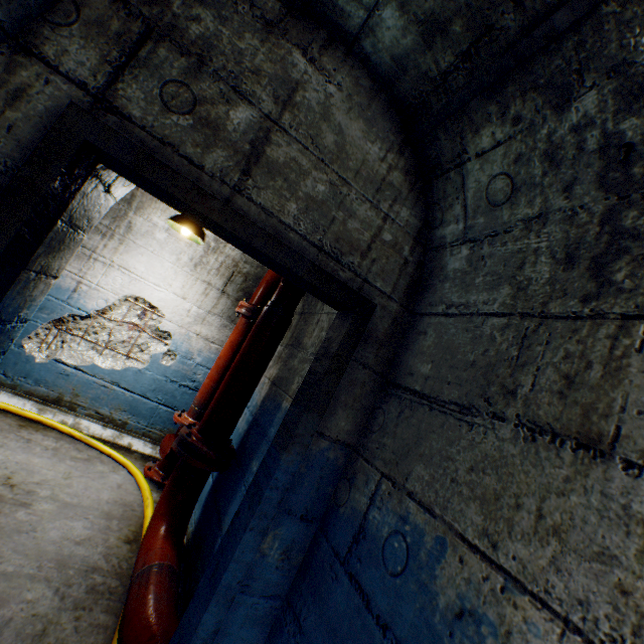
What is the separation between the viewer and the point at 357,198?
1399 mm

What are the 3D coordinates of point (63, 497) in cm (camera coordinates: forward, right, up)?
(266, -213, -145)

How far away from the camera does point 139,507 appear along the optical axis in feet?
9.86

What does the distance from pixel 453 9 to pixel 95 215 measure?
2277mm

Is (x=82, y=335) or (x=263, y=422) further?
(x=82, y=335)

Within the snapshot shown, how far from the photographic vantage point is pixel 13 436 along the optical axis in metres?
3.10

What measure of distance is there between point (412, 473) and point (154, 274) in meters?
4.02

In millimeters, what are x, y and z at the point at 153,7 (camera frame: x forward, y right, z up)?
(1087, -569, 1061)

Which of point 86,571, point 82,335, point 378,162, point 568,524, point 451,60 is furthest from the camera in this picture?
point 82,335

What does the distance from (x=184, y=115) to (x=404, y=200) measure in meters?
0.95

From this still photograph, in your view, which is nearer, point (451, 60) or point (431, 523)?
point (431, 523)

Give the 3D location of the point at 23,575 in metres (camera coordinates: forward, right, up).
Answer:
(1.90, -1.76, -1.49)

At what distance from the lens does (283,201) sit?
50.1 inches

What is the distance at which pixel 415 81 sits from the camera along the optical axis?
1.30 metres

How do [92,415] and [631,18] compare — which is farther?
[92,415]

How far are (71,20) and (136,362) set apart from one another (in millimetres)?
3696

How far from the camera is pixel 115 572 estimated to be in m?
2.22

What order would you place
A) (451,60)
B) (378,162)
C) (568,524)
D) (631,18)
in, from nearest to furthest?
(568,524) < (631,18) < (451,60) < (378,162)

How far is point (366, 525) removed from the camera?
114cm

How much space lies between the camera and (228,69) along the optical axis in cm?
118

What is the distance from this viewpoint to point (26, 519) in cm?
228

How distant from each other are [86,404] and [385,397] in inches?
157

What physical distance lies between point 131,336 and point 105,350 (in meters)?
0.32
